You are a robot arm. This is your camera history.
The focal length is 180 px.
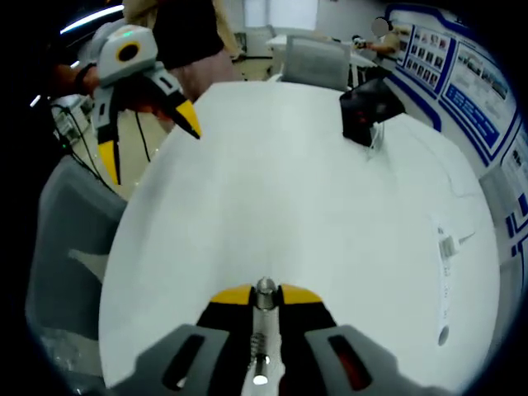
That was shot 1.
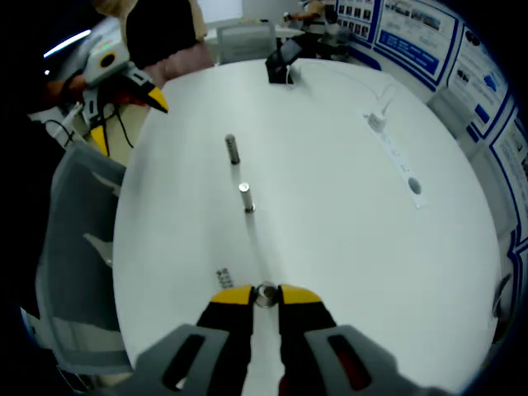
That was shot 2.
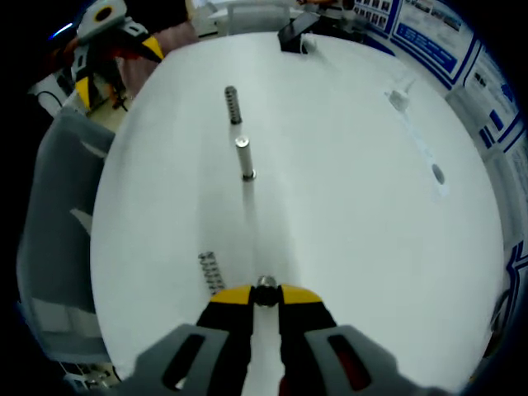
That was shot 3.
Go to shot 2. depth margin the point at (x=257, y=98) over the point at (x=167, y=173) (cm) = 9.7
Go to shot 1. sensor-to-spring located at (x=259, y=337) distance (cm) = 15.0
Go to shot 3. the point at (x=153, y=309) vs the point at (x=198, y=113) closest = point at (x=153, y=309)
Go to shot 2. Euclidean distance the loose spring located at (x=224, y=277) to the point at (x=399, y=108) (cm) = 69.2
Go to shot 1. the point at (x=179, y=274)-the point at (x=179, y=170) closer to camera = point at (x=179, y=274)
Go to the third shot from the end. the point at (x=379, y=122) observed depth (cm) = 25.0
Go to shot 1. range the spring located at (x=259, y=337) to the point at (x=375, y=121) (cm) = 38.4
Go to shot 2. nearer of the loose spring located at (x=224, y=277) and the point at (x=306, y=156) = loose spring located at (x=224, y=277)
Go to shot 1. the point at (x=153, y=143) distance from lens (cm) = 148.2
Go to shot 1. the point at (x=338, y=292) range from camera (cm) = 17.6
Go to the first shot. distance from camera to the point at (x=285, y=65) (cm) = 89.3
